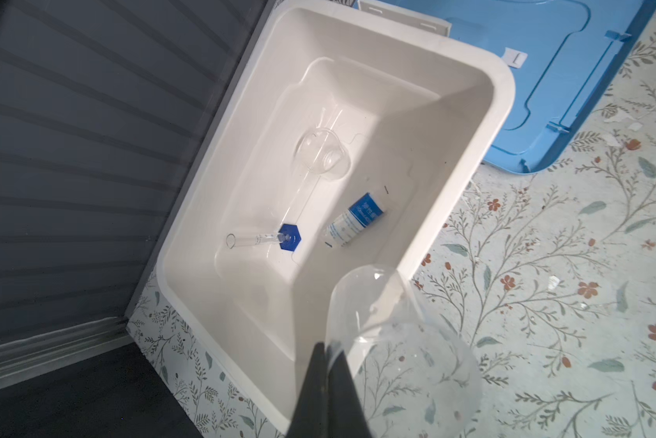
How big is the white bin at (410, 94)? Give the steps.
Physical size ~ 32.5 cm
Edges: (217, 358), (411, 27)
Apparent size = sqrt((411 - 217)**2 + (358 - 27)**2) = 384 px
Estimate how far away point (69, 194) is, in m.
0.409
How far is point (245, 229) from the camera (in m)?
0.376
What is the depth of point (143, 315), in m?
0.544
